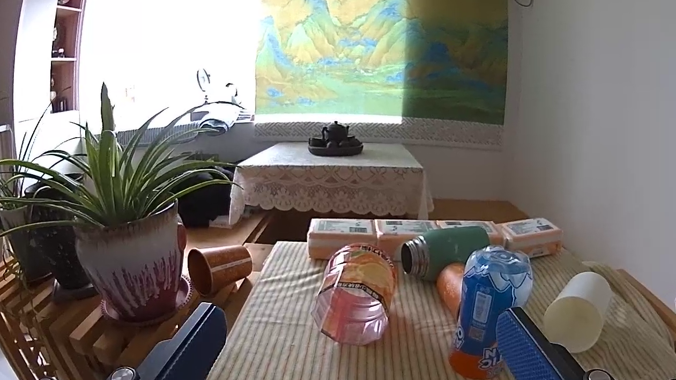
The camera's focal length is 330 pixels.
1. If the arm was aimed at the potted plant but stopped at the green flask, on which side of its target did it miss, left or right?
Right
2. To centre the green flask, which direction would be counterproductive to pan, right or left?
Left
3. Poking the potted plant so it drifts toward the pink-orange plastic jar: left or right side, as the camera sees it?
Left
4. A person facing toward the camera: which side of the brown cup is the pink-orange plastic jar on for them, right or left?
Left
